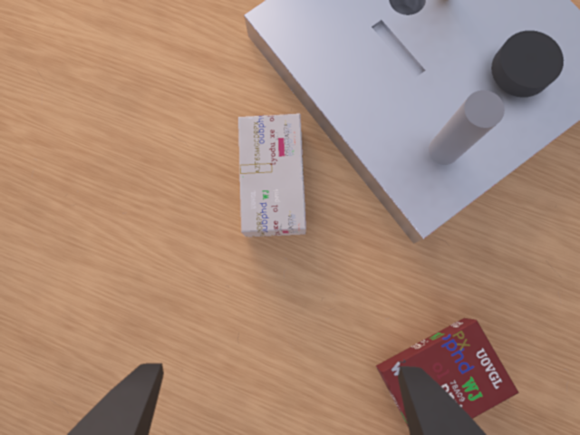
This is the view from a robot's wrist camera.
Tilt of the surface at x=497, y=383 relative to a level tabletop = 0°
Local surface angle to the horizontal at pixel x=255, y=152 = 0°
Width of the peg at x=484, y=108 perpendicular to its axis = 21 millimeters
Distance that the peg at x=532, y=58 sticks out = 14 millimeters
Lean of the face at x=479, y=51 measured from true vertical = 90°
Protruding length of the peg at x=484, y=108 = 68 millimeters
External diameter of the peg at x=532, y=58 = 42 millimeters
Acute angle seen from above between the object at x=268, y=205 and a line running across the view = 87°
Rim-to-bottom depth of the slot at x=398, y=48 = 4 millimeters
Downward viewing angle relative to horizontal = 80°
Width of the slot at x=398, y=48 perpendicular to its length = 9 millimeters
